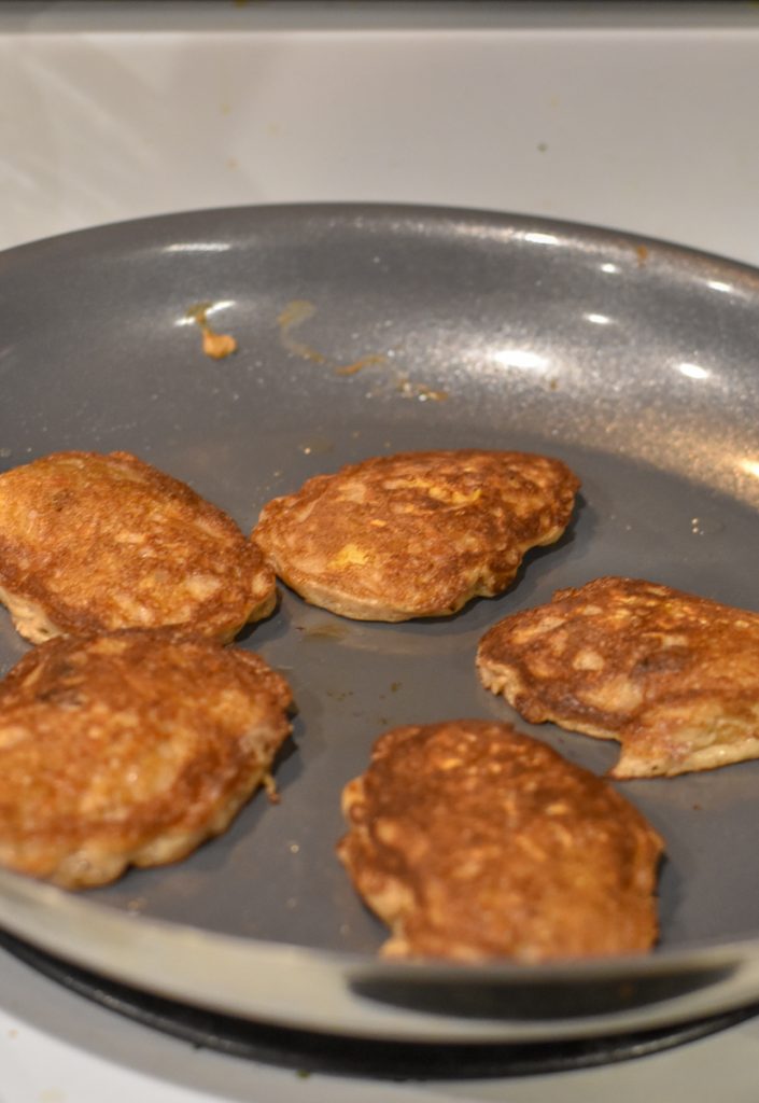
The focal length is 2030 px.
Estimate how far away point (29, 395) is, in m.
0.629
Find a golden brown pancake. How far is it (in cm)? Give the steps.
Location: (496, 848)
Endpoints: (345, 799), (654, 899)
Size in the image = sqrt((654 - 345)**2 + (899 - 799)**2) = 325 px
Real size ~ 7.9 cm
Depth = focal length * real size / size in the image = 2030 * 7.9 / 325 = 49.3 cm
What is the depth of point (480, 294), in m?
0.669
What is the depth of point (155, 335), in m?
0.655
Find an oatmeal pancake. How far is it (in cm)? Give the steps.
Location: (416, 531)
Endpoints: (266, 557), (573, 500)
Size in the image = sqrt((573 - 266)**2 + (557 - 500)**2) = 312 px
Real size ~ 8.9 cm
Depth = focal length * real size / size in the image = 2030 * 8.9 / 312 = 57.9 cm
